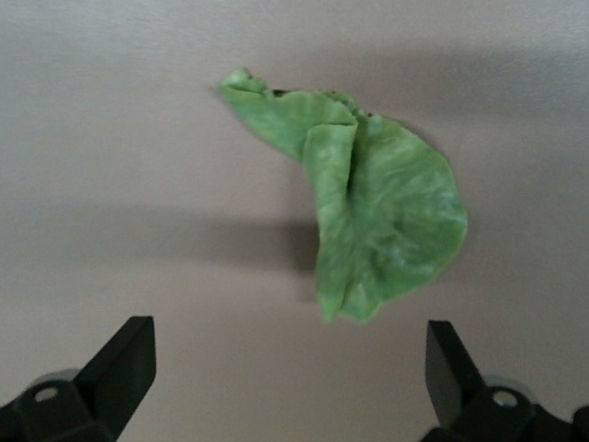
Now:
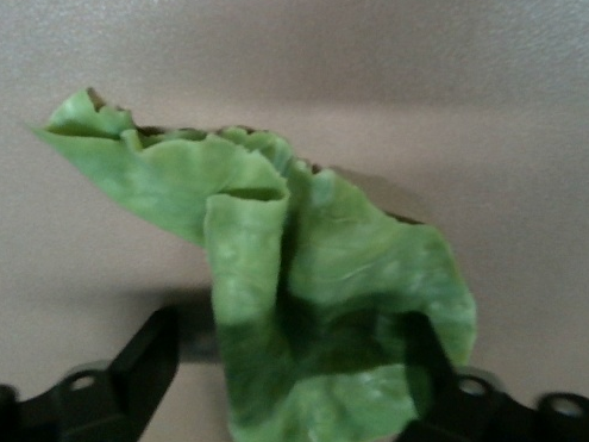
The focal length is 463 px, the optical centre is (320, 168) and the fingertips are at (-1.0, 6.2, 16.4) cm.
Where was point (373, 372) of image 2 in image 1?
[401, 247]
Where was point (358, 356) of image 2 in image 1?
[393, 236]
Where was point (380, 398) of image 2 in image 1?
[404, 265]
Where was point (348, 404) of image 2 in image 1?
[384, 269]
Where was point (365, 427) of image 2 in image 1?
[394, 285]
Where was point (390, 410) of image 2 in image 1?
[410, 275]
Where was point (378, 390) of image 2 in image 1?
[404, 260]
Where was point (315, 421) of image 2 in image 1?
[363, 279]
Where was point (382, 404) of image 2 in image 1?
[405, 270]
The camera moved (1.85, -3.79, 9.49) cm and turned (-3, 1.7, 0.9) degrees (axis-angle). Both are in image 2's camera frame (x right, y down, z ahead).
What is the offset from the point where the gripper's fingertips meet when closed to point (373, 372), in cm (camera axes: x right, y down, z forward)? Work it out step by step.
Same point in image 1: (401, 247)
Lens distortion: small
With the camera's turn undone = (401, 247) rotated by (3, -1.7, -0.9) degrees = (387, 221)
Disparity in y = 221 − 372 = -151 px
Pixels from centre = 221 − 168 = 53 px
Depth = (focal length × move down − pixels from centre × move ahead) ÷ disparity = (463 × (-3.79) − 53 × 9.49) ÷ (-151) = (-1754.77 − 502.97) ÷ (-151) = -2257.74 ÷ (-151) = 15.0 cm
Right of the camera = (x − centre x) × depth ÷ focal length = (373 − 320) × 15.0 ÷ 463 = 1.7 cm
Down from the camera = (y − centre y) × depth ÷ focal length = (372 − 168) × 15.0 ÷ 463 = 6.6 cm
Offset = (right, down, depth) − fingertips = (1.7, 6.6, 15.0) − (-1.0, 6.2, 16.4) = (2.7, 0.4, -1.4) cm
Is that point where the fingertips would close? maybe
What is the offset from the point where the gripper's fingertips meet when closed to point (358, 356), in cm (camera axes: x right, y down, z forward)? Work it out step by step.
Same point in image 1: (393, 236)
Lens distortion: small
With the camera's turn undone = (393, 236) rotated by (3, -1.7, -0.9) degrees = (379, 210)
Disparity in y = 210 − 356 = -146 px
Pixels from centre = 210 − 168 = 42 px
Depth = (focal length × move down − pixels from centre × move ahead) ÷ disparity = (463 × (-3.79) − 42 × 9.49) ÷ (-146) = (-1754.77 − 398.58) ÷ (-146) = -2153.35 ÷ (-146) = 14.7 cm
Right of the camera = (x − centre x) × depth ÷ focal length = (358 − 320) × 14.7 ÷ 463 = 1.2 cm
Down from the camera = (y − centre y) × depth ÷ focal length = (356 − 168) × 14.7 ÷ 463 = 6.0 cm
Offset = (right, down, depth) − fingertips = (1.2, 6.0, 14.7) − (-1.0, 6.2, 16.4) = (2.2, -0.2, -1.7) cm
Is that point where the fingertips would close? maybe
